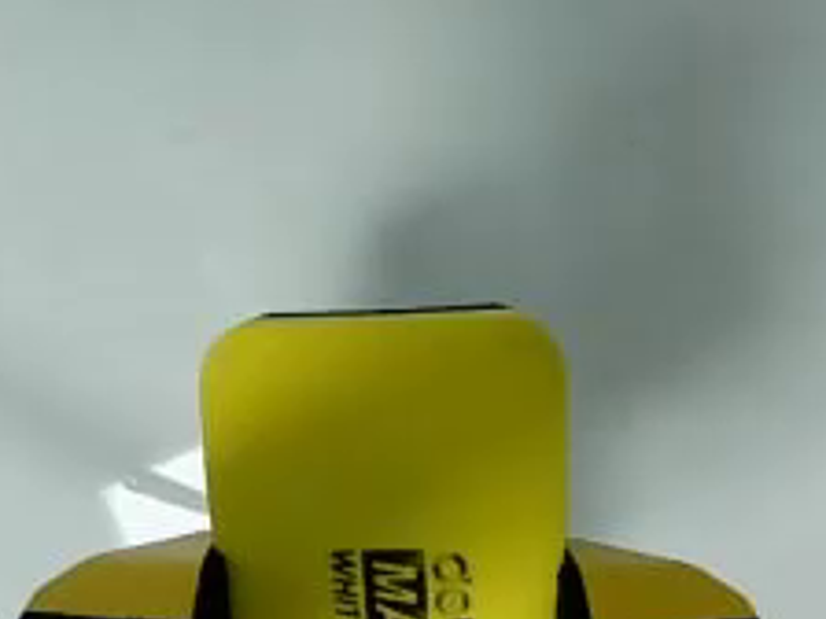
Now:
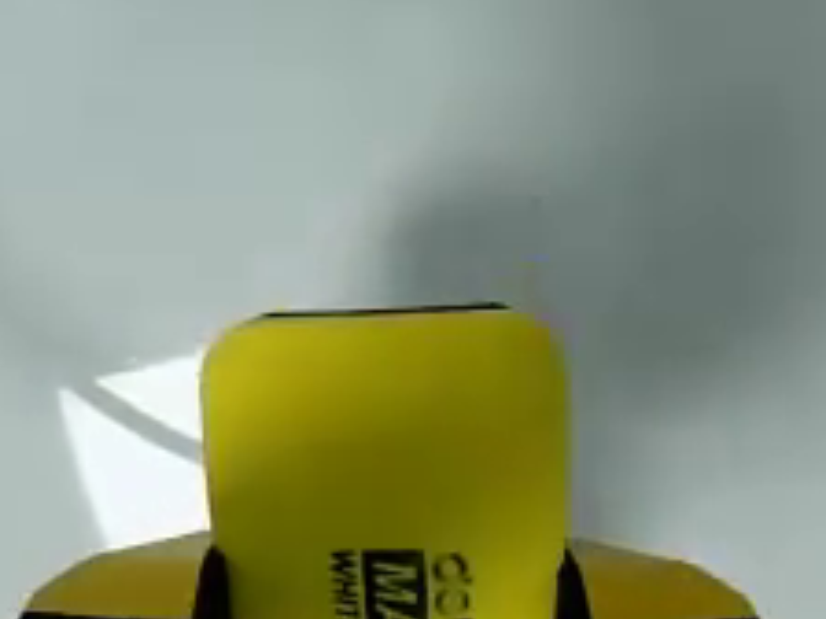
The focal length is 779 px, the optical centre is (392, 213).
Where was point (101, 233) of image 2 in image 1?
[189, 299]
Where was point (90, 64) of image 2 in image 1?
[143, 137]
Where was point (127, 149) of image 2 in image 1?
[198, 212]
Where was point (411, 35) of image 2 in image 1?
[450, 50]
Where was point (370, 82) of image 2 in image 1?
[422, 102]
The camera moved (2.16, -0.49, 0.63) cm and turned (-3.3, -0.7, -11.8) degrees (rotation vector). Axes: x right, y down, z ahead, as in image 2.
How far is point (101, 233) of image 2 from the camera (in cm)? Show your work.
Same point in image 1: (189, 299)
Lens distortion: too large to triangulate
Estimated depth ≈ 18.3 cm
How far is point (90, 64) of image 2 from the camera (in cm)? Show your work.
Same point in image 1: (143, 137)
Lens distortion: too large to triangulate
Estimated depth ≈ 18.5 cm
